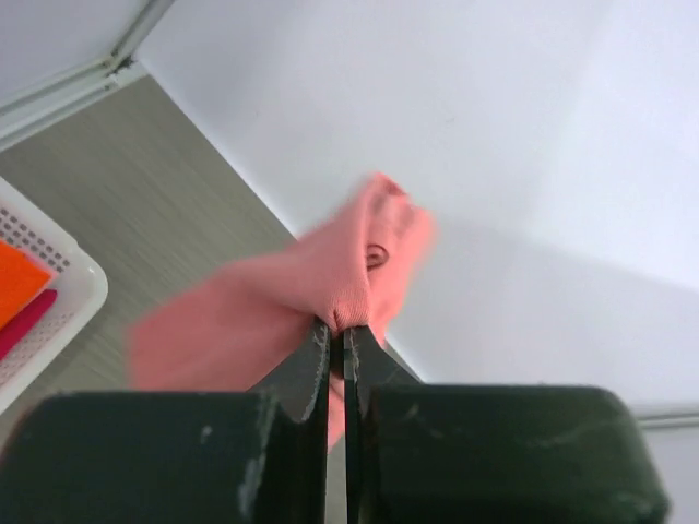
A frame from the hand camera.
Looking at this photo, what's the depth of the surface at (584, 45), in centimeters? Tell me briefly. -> The camera sees the surface at (584, 45) at a depth of 53.3 centimeters.
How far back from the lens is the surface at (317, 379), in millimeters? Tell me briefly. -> In this image, the depth of the surface at (317, 379) is roughly 85 millimeters.
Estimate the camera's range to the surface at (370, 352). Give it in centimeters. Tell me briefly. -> The surface at (370, 352) sits 10.1 centimeters from the camera.
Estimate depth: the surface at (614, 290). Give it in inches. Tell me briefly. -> Relative to the camera, the surface at (614, 290) sits at a depth of 29.7 inches.
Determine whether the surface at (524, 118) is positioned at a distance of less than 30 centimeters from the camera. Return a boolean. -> false
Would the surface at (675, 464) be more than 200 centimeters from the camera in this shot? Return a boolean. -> false
